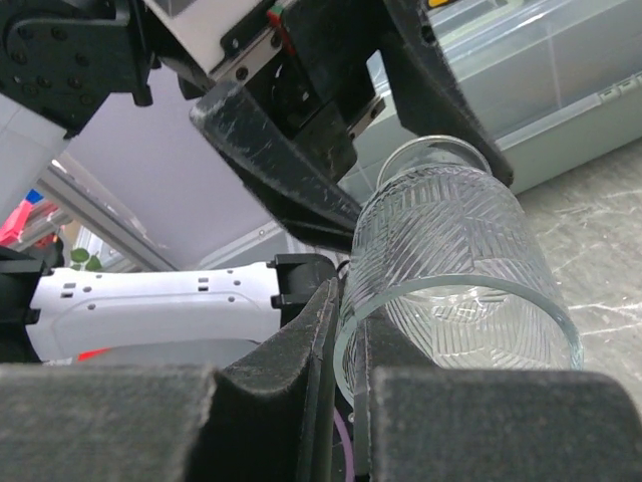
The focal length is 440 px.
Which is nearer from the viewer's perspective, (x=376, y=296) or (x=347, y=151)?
(x=376, y=296)

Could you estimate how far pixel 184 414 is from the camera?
1.28 inches

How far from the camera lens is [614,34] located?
1.290ft

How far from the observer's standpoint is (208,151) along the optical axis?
645 mm

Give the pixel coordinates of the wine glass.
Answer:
(445,261)

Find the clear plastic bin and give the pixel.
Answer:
(575, 49)

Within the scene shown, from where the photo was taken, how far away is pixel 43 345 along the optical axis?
370mm

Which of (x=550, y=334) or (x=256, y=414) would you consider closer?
(x=256, y=414)

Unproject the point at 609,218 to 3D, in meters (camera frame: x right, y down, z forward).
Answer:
(0.324, -0.025, 0.455)

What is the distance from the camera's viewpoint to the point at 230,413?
0.035 m

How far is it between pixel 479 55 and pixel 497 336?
1.149 ft

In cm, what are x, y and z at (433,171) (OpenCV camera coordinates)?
(4.2, -2.6, 15.9)

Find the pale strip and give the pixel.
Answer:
[626,86]

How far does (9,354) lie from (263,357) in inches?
14.00

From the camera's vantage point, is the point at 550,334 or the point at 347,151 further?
the point at 347,151

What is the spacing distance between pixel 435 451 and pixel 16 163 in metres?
0.307

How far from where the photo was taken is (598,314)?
40.0 centimetres

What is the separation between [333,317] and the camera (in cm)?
10.9

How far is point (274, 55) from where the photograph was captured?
0.599 ft

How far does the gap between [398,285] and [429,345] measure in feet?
0.138
